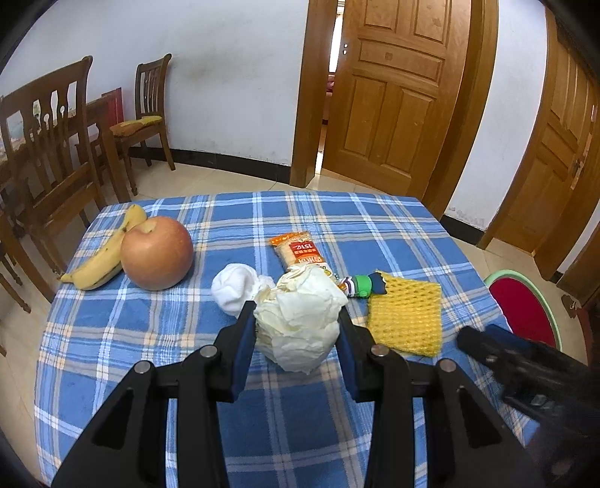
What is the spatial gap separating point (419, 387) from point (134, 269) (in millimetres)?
207

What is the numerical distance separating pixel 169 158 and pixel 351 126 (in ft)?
4.426

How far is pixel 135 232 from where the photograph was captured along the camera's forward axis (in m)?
0.165

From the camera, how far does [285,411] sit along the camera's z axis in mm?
136

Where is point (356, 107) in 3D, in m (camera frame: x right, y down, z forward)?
(0.390, -0.921, 1.278)

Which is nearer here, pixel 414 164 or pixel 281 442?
pixel 281 442

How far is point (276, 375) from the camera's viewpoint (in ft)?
0.511

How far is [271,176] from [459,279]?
138.0cm

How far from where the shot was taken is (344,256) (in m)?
0.257

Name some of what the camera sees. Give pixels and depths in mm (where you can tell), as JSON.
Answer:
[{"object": "yellow foam net", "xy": [407, 315]}, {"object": "blue plaid tablecloth", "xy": [263, 413], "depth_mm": 132}, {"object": "small green bottle", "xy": [362, 285], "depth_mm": 207}, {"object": "orange snack wrapper", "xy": [300, 252], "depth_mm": 225}, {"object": "crumpled cream paper ball", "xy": [300, 319], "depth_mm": 94}, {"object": "white tissue wad", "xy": [234, 287], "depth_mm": 147}]

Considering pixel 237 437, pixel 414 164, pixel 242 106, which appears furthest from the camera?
pixel 414 164

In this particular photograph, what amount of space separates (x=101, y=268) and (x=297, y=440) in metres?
0.237

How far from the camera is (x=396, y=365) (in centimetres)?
6.6

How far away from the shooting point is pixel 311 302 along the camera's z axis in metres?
0.096

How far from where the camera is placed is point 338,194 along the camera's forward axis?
13.89 inches

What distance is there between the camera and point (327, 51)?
0.918 m

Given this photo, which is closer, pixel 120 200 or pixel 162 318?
pixel 162 318

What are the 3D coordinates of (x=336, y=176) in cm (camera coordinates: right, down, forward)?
(28.6, -52.8, 161.8)
